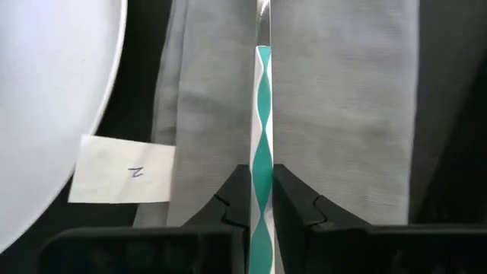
Input: how far should the hand go to the side and up or down to be in front of the teal-and-white utensil handle at <262, 114>
Output: 2 millimeters left; 26 millimeters up
Input: What's the along-axis gap between the gripper tips and the teal-and-white utensil handle at <262, 114>?
Output: 9 millimeters
